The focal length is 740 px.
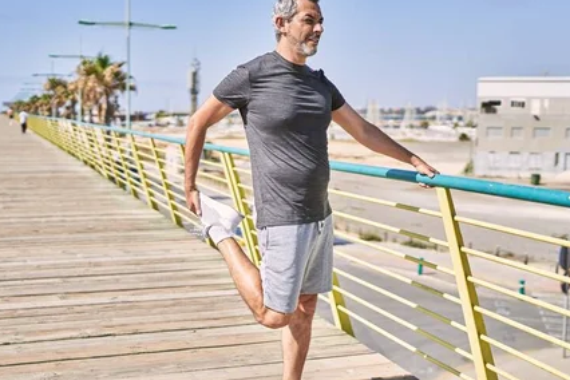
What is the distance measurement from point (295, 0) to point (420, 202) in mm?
60210

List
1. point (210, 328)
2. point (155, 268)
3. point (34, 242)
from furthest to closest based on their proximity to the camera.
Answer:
point (34, 242), point (155, 268), point (210, 328)

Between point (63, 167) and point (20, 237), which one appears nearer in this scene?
point (20, 237)

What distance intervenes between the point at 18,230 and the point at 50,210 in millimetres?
1811

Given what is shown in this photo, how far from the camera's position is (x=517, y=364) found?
73.6 feet

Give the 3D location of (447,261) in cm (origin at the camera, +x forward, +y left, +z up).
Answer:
(3572, -780, -344)

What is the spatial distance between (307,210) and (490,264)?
3707 centimetres

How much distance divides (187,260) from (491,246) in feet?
126

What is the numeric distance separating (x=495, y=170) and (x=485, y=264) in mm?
41067

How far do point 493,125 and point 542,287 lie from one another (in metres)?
47.6

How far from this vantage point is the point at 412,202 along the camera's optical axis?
62.3 meters

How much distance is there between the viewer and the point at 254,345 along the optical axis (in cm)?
445

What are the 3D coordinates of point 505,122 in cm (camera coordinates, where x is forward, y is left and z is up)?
(7797, -2287, 701)

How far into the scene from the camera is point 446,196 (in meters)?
3.50

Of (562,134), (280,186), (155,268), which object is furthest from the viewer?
(562,134)

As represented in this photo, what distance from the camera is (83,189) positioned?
13441 mm

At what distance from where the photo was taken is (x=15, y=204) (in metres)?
11.3

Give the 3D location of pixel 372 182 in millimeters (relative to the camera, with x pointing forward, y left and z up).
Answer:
(78816, -9266, 768)

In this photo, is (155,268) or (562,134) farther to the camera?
(562,134)

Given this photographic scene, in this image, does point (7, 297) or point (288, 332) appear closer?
point (288, 332)

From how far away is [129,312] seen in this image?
17.0ft

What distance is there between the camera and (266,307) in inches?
120

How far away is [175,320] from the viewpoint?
16.4ft
